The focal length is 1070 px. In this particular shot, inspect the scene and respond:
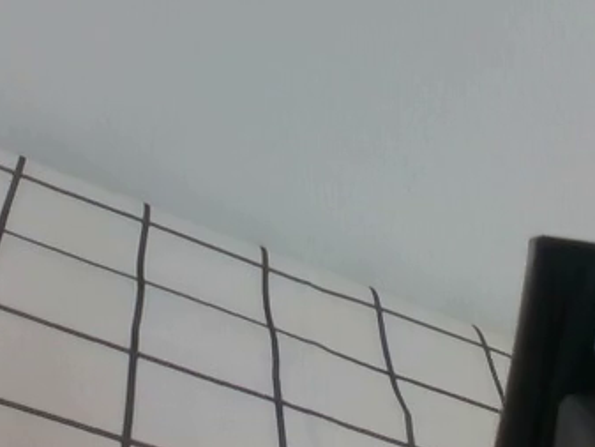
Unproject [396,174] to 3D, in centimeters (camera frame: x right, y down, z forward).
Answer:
(3.8, -1.9, 41.8)

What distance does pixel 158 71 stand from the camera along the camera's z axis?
0.390 meters

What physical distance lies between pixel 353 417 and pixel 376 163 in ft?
0.351

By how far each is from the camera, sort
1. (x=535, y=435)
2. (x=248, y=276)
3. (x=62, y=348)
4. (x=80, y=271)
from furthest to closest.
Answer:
(x=248, y=276), (x=80, y=271), (x=62, y=348), (x=535, y=435)

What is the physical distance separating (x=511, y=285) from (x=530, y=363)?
0.320 metres

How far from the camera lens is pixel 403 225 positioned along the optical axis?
0.430 meters

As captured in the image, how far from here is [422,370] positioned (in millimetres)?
406

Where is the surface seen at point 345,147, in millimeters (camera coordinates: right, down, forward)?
(18, -29, 411)

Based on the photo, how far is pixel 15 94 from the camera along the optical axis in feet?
1.281

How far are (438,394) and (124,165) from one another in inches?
5.76

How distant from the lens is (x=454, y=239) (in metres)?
0.435

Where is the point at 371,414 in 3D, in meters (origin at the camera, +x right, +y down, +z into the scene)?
(0.025, 0.065, 0.362)

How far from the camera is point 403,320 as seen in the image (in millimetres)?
432

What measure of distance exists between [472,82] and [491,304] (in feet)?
0.333

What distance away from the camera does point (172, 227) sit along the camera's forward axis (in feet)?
1.354

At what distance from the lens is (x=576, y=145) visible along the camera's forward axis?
41.8 cm

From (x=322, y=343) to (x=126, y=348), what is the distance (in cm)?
8.4

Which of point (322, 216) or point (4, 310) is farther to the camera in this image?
point (322, 216)

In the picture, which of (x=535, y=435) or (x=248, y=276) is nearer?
(x=535, y=435)

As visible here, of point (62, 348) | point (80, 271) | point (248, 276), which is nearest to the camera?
point (62, 348)

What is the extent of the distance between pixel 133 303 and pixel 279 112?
95 millimetres

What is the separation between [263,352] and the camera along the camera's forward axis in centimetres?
36.6

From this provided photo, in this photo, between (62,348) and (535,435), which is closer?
(535,435)
